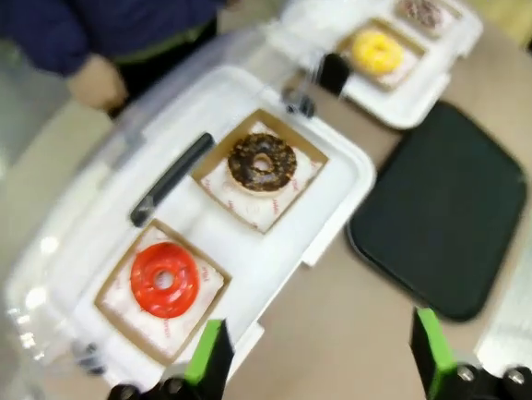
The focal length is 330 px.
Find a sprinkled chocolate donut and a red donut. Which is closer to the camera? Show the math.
Sprinkled chocolate donut: at (261, 161), depth ≈ 44.3 cm
Red donut: at (164, 260), depth ≈ 38.0 cm
Compare the depths: 38.0 < 44.3
Closer to the camera: red donut
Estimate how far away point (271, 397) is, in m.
0.389
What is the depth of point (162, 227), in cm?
40.2
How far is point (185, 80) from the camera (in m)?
0.307
